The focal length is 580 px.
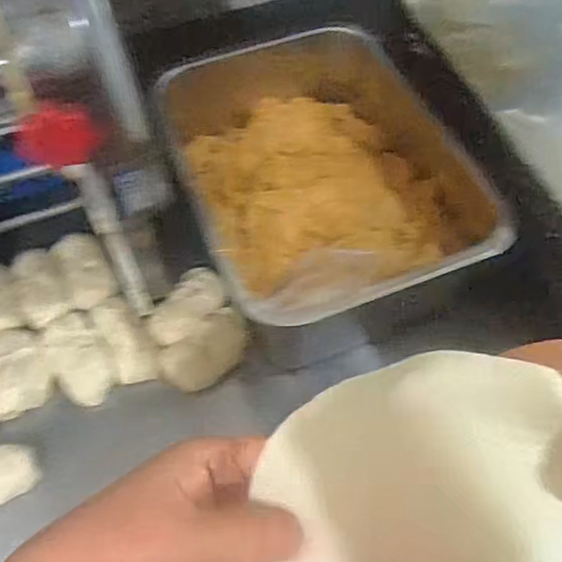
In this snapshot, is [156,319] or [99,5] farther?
[156,319]

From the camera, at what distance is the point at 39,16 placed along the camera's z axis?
0.35 m

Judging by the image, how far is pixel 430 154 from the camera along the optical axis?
2.046ft

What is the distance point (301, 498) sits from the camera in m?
0.24

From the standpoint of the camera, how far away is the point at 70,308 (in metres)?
0.63

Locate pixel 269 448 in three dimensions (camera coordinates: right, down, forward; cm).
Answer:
(-0.5, 7.1, 24.9)

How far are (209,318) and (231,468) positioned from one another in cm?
33.9

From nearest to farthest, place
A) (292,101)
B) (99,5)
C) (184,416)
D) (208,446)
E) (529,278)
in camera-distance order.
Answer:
(208,446) < (99,5) < (529,278) < (184,416) < (292,101)

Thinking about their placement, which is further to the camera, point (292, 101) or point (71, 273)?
point (292, 101)

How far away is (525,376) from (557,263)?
330 millimetres

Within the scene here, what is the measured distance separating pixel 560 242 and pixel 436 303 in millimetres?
126

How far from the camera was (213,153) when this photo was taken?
2.288 ft

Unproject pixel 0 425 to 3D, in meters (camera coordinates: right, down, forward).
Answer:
(-0.272, 0.140, 0.565)

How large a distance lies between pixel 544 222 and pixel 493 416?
1.136 ft

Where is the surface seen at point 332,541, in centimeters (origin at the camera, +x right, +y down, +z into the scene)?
(2.0, 10.4, 23.3)

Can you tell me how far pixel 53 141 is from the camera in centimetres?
36.2

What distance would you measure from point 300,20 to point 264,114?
0.39m

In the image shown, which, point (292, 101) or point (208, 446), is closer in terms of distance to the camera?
point (208, 446)

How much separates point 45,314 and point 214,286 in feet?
0.60

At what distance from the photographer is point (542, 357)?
198 millimetres

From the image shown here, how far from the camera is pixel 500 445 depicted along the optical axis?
181 mm

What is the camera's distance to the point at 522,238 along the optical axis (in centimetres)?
49.8

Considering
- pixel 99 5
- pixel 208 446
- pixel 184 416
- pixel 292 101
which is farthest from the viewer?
pixel 292 101
